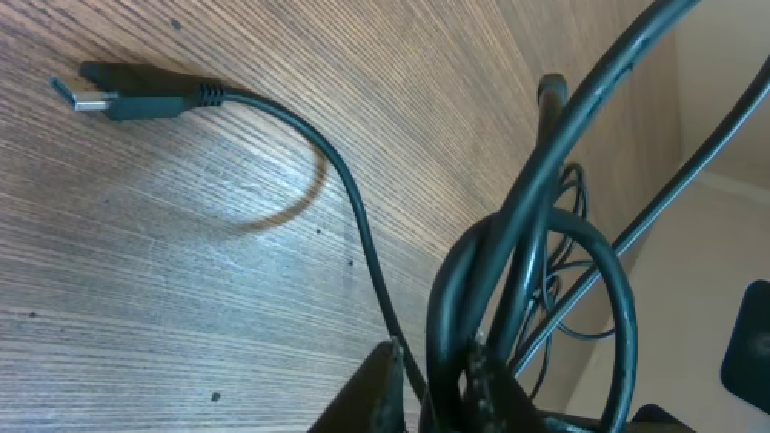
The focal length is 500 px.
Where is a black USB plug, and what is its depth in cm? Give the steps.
Position in the image: (131, 91)
Opposite edges: (134, 118), (137, 64)
Size in the image = sqrt((137 - 134)**2 + (118 - 64)**2) = 54 px
Physical size ~ 1.8 cm
Distance = focal length * physical size / size in the image = 500 * 1.8 / 54 = 16.7 cm
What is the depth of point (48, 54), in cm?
14.3
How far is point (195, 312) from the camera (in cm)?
21.2
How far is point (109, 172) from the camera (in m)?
0.167
